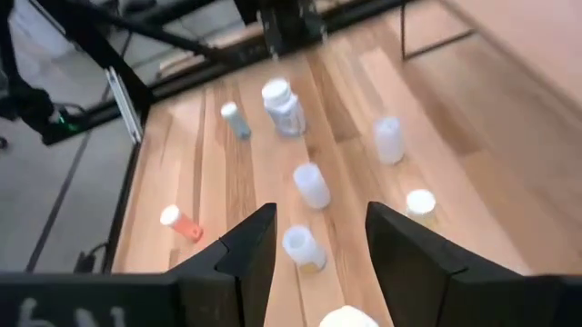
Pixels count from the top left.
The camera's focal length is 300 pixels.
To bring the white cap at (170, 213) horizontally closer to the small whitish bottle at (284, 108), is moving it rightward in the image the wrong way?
No

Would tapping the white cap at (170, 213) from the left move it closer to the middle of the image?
Yes

